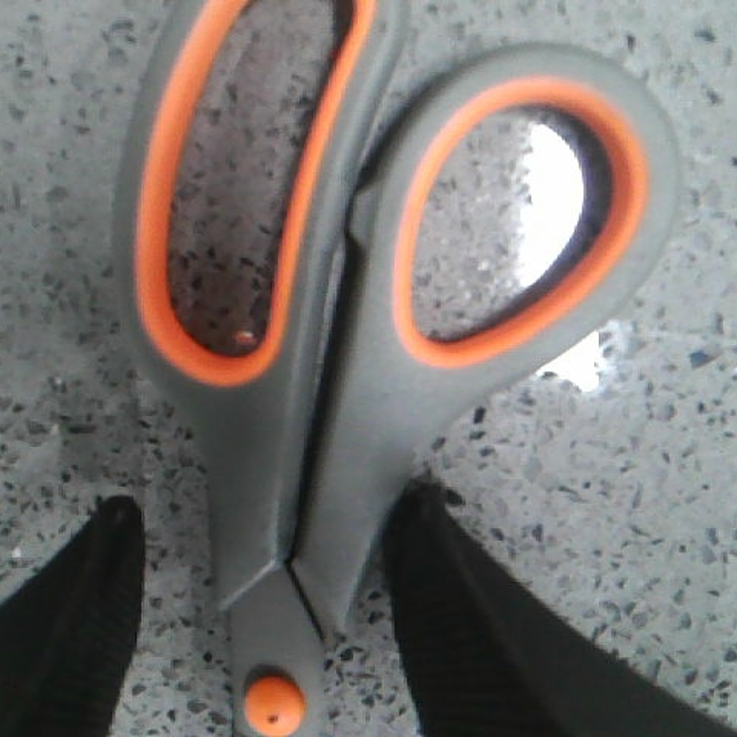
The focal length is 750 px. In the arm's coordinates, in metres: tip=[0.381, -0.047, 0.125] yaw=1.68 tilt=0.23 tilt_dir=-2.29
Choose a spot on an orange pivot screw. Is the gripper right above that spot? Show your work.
Orange pivot screw: pixel (272, 699)
Where the gripper would land: (279, 532)
Error right in the picture ~ 0.000 m
Error up in the picture ~ -0.028 m
Picture right, in the arm's axes = (cos(yaw), sin(yaw)) = (cos(1.68), sin(1.68)) = (-0.109, 0.994)
Picture up, in the arm's axes = (-sin(yaw), cos(yaw)) = (-0.994, -0.109)
Move = error right * picture right + error up * picture up = 0.000 * (-0.109, 0.994) + (-0.028) * (-0.994, -0.109) = (0.028, 0.003) m
New position = tip + move = (0.381, -0.047) + (0.028, 0.003) = (0.409, -0.044) m
Distance to move = sqrt(0.028**2 + 0.003**2) = 0.028 m
Lined up (within 0.02 m)? 0.028 >= 0.02, so no
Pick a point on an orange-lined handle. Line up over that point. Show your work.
Orange-lined handle: pixel (573, 99)
Where the gripper would land: (279, 532)
Error right in the picture ~ 0.039 m
Error up in the picture ~ 0.069 m
Picture right, in the arm's axes = (cos(yaw), sin(yaw)) = (cos(1.68), sin(1.68)) = (-0.109, 0.994)
Picture up, in the arm's axes = (-sin(yaw), cos(yaw)) = (-0.994, -0.109)
Move = error right * picture right + error up * picture up = 0.039 * (-0.109, 0.994) + 0.069 * (-0.994, -0.109) = (-0.073, 0.031) m
New position = tip + move = (0.381, -0.047) + (-0.073, 0.031) = (0.308, -0.016) m
Distance to move = sqrt((-0.073)**2 + 0.031**2) = 0.079 m
Lined up to begin with (within 0.02 m)? 0.079 >= 0.02, so no
